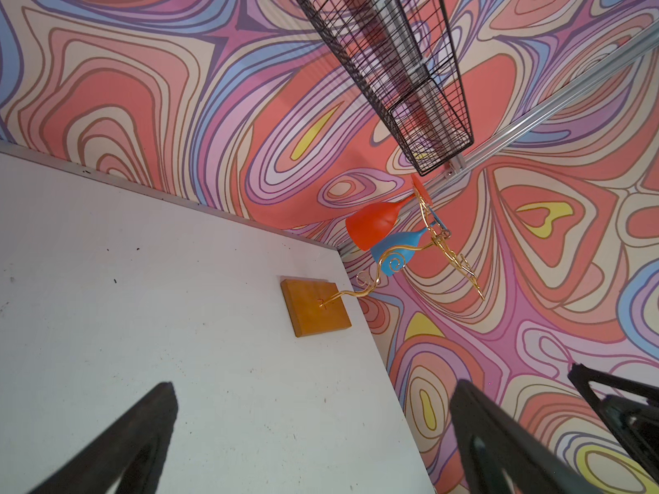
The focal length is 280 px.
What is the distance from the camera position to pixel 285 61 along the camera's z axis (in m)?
0.423

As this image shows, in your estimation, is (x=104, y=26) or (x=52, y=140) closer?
(x=104, y=26)

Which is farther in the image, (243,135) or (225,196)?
(225,196)

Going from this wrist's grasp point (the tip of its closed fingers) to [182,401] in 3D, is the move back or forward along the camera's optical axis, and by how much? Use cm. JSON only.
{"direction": "forward", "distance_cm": 25.4}

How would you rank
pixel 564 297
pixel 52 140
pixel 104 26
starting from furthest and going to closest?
pixel 564 297
pixel 52 140
pixel 104 26

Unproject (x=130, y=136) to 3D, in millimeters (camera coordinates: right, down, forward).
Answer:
(-314, -162, 409)

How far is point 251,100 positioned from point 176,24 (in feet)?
0.455

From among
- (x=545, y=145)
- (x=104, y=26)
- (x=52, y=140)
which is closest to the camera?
(x=104, y=26)

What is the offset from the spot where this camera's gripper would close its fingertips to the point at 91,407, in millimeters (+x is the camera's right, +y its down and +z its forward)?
(-244, 109, 181)

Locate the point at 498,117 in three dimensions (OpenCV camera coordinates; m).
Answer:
(0.433, -0.314, 0.744)

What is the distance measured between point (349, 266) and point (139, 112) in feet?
2.529

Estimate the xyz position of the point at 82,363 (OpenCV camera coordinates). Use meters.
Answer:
(-0.273, 0.120, 0.286)

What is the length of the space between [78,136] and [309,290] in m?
0.501

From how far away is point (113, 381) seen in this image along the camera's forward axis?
300 millimetres

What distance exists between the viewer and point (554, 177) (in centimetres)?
73.2

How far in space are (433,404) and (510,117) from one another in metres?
0.752

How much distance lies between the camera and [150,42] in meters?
0.331

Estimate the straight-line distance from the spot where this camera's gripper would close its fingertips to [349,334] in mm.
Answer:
681

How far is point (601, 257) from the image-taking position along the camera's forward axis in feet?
2.165

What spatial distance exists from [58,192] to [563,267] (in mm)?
983

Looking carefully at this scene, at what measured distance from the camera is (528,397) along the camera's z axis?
687 millimetres

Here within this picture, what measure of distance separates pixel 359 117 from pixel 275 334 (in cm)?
44.7

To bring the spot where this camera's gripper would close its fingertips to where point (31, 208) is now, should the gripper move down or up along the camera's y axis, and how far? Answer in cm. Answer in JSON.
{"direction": "up", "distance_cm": 9.4}

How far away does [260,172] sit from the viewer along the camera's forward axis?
584 millimetres

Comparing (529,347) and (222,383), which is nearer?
(222,383)

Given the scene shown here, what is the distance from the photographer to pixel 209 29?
1.140 feet

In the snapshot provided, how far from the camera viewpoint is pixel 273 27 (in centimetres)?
37.9
